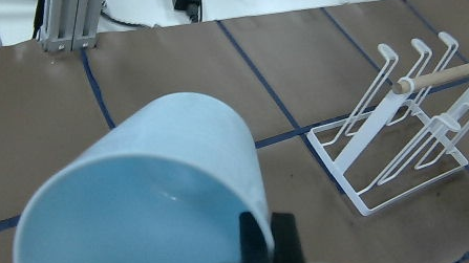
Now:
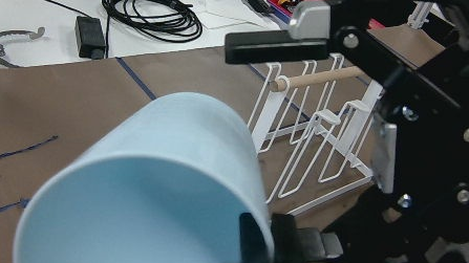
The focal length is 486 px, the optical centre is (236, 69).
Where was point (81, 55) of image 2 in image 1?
[176, 8]
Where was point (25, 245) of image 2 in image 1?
moved
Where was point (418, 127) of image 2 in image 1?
moved
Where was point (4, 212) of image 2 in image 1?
hidden
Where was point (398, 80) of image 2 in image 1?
moved
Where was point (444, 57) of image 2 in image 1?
moved
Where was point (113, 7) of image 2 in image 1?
out of view
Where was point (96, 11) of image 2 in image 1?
out of view
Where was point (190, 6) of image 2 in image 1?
out of view
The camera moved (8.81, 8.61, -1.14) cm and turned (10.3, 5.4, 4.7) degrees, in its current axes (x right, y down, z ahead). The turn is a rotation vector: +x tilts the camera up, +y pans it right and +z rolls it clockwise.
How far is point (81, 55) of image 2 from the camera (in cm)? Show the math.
Match in image 1: (176, 8)
Lens distortion: small
Corrected for the turn = (176, 8) rotated by (-10.3, -5.4, -4.7) degrees = (128, 102)
Shift in x = 128 − 81 = 47 px
Pixels from centre = 128 − 236 = -108 px
Depth = (focal length × move right − pixels from centre × move ahead) / shift = (486 × 8.81 − (-108) × (-1.14)) / 47 = (4281.66 − 123.12) / 47 = 4158.54 / 47 = 88.5 cm
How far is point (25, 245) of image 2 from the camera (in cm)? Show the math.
Match in image 1: it moved, so can't triangulate
Depth by eye ≈ 15.4 cm
